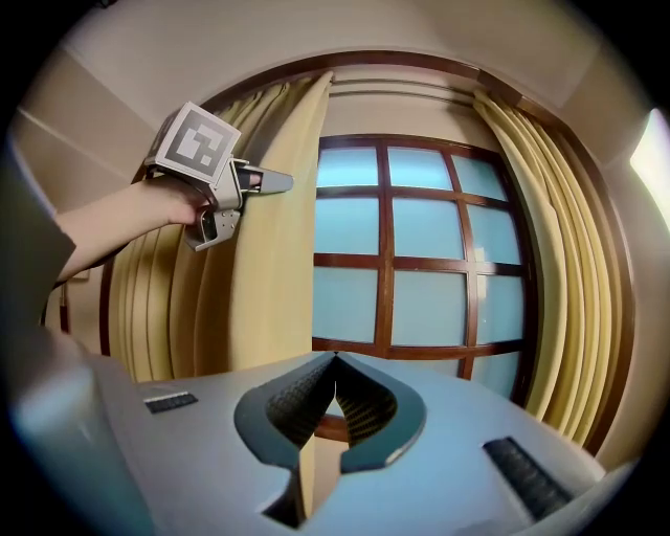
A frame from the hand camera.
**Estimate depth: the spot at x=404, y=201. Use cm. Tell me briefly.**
Maybe 49.3 centimeters.

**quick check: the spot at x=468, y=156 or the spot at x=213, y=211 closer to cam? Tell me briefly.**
The spot at x=213, y=211, by the look of it.

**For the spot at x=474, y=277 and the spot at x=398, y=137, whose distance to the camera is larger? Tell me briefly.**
It would be the spot at x=398, y=137.

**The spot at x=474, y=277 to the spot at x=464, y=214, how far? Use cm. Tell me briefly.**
I'd say 22.4 centimeters.

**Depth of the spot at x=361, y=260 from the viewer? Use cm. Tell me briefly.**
The depth is 48.0 centimeters.

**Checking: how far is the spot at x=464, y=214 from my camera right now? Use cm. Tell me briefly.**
Looks like 44.7 centimeters.

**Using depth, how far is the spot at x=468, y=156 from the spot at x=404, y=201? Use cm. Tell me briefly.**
Somewhere around 43.1 centimeters.

